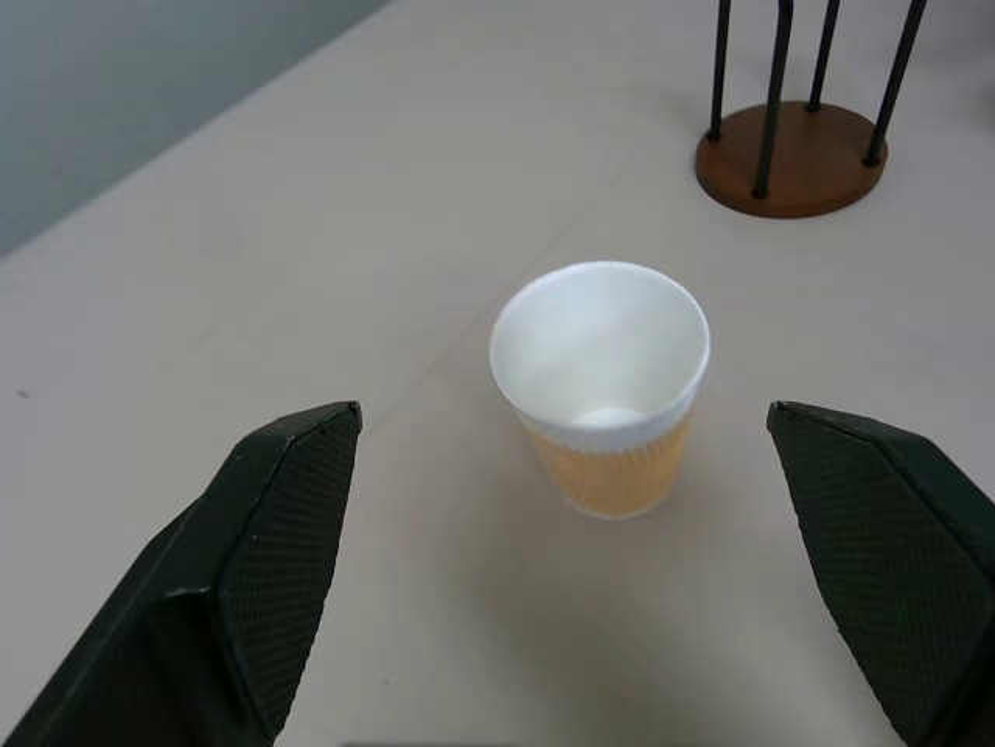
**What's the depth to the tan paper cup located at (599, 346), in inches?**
9.5 inches

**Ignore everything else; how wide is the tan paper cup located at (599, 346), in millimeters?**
67 millimeters

